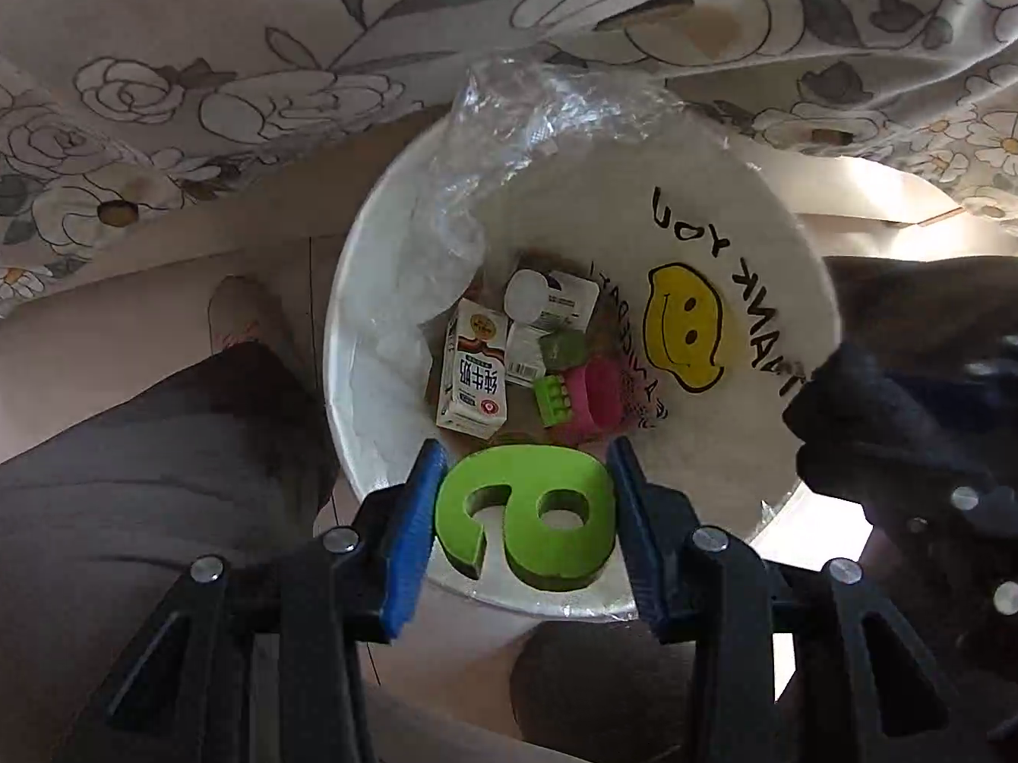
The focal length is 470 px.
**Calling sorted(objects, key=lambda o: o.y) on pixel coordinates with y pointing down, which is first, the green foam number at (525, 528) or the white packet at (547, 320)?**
the white packet

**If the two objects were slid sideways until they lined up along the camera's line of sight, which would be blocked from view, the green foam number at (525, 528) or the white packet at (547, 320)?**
the white packet

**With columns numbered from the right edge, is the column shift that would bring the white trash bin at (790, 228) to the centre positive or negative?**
positive

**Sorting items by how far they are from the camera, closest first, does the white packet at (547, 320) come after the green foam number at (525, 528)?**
yes

